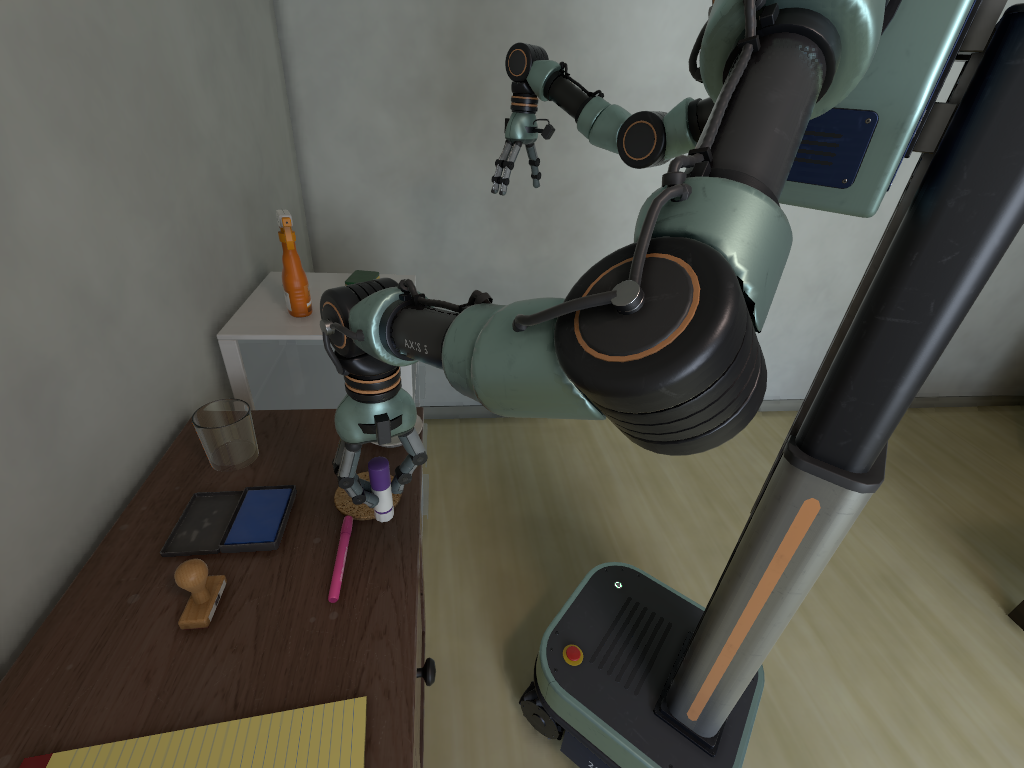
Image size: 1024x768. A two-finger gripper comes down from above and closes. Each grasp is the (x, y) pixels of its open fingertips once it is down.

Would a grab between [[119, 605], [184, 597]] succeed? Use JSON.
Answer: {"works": false, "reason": "finger_hits_object"}

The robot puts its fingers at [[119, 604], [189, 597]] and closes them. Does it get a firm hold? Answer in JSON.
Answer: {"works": false, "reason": "finger_hits_object"}

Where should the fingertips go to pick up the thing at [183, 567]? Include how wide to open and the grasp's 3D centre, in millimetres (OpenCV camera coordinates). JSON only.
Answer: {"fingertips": [[159, 587], [230, 581]], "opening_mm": 74, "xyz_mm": [-361, 229, 541]}

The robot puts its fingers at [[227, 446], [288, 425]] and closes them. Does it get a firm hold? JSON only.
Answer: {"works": false, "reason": "finger_hits_object"}

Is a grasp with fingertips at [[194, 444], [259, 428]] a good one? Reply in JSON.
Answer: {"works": true}

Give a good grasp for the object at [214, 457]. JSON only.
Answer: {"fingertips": [[197, 447], [258, 431]]}

